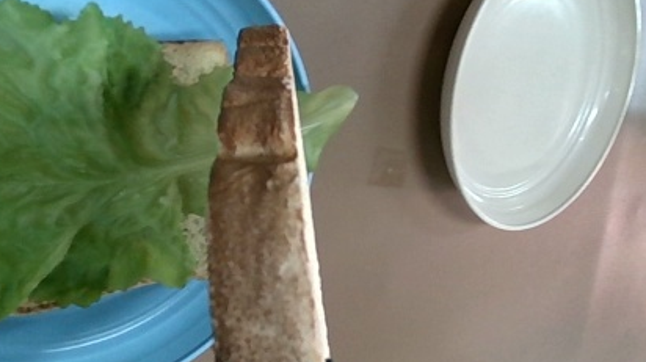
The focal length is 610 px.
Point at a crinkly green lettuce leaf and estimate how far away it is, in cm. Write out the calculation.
Pixel: (16, 151)
Edge pixels: (7, 316), (55, 19)
Size in the image = √((55 − 7)² + (316 − 19)²) = 301 px
Actual size ≈ 10.3 cm
Distance = focal length × actual size / size in the image = 610 × 10.3 / 301 = 20.9 cm
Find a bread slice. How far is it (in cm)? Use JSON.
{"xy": [192, 65], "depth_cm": 25.2}
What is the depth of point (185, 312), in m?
0.29
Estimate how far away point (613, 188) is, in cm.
55.8
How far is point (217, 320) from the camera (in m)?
0.11
